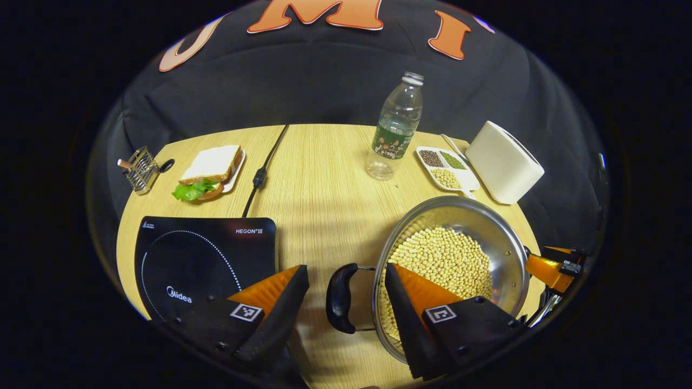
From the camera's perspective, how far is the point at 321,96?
1.289 feet

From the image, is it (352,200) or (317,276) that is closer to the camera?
(317,276)

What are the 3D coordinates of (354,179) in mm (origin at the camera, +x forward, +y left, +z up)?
(318, -18, 39)

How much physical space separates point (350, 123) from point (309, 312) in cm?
52.8

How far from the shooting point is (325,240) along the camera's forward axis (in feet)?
0.753

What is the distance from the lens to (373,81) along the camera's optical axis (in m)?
0.370

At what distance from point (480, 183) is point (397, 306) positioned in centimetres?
43.6

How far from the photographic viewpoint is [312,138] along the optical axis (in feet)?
1.294

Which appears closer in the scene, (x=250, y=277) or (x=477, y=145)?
(x=250, y=277)

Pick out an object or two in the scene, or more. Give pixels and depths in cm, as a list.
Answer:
- black cooktop (205, 254): 14.4 cm
- round wooden table (324, 178): 30.9 cm
- steel pot (486, 227): 21.4 cm

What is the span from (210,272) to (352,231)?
20.1 centimetres

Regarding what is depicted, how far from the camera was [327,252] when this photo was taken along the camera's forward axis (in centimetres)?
21.9

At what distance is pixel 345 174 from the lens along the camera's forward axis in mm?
324

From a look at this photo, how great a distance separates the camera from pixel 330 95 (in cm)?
39.2

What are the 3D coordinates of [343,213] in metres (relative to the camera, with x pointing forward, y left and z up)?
(0.264, 0.002, -0.028)

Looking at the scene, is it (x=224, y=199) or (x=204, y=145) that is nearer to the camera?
(x=224, y=199)

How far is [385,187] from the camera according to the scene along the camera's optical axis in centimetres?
31.3

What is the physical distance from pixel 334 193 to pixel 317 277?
15.4cm
